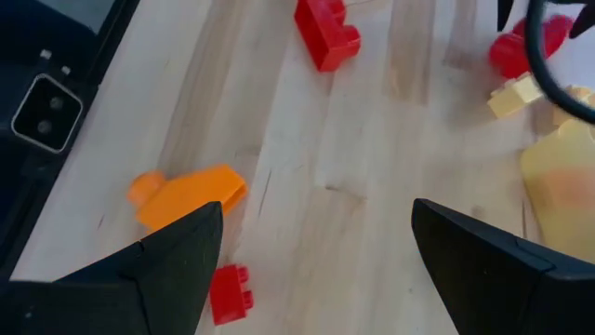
After rotating the frame by 180°, which direction from the small red block at (331, 38), left or right, would you look to find the orange block at (165, 199)? right
Which way should I slide the crop box to centre the orange block at (165, 199), right or left? left
Turn the image a quarter turn counterclockwise. Which of the small red block at (331, 38) or the orange block at (165, 199) would then be further left? the small red block
